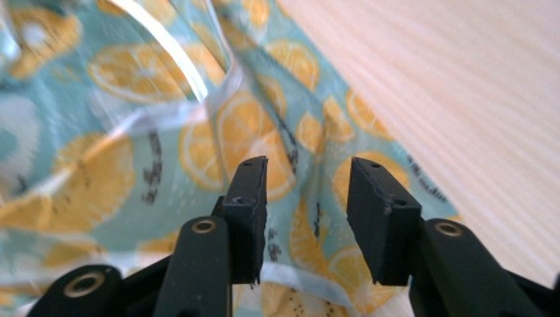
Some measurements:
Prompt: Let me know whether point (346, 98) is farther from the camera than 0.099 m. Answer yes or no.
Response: Yes

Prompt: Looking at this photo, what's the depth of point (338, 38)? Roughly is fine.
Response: 0.23 m

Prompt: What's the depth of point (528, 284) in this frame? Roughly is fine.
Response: 0.06 m

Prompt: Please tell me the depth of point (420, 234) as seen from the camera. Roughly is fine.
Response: 0.07 m

